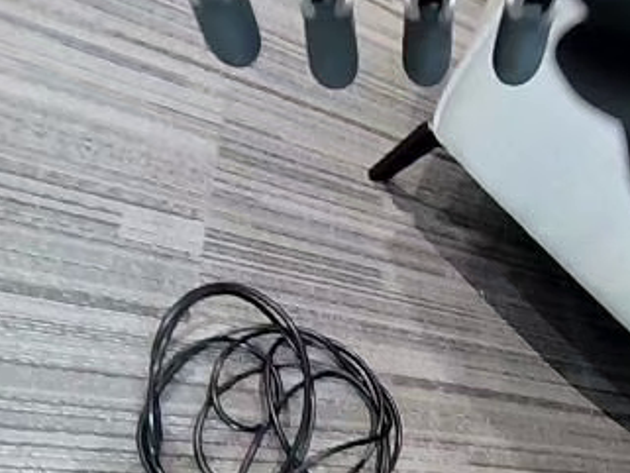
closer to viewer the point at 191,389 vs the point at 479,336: The point at 191,389
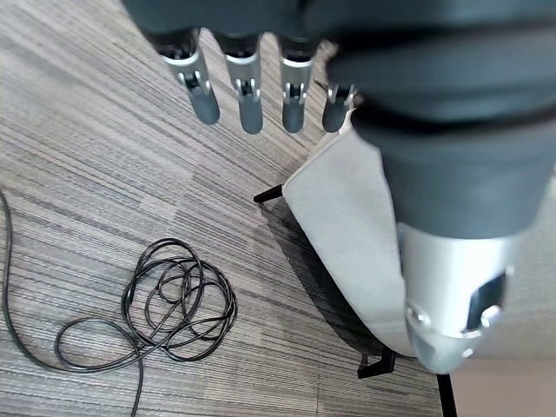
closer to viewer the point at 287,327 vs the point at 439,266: The point at 439,266
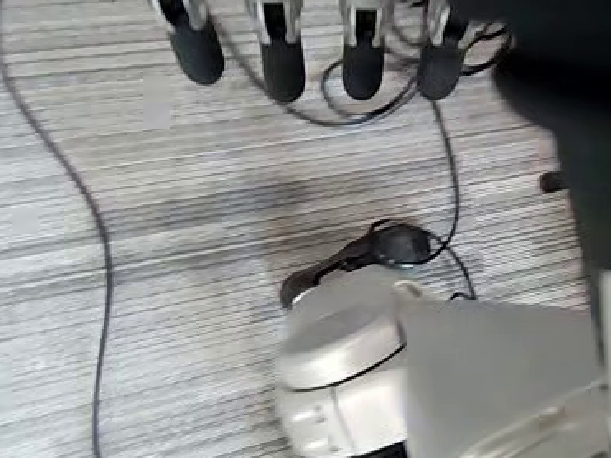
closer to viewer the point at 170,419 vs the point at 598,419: The point at 598,419
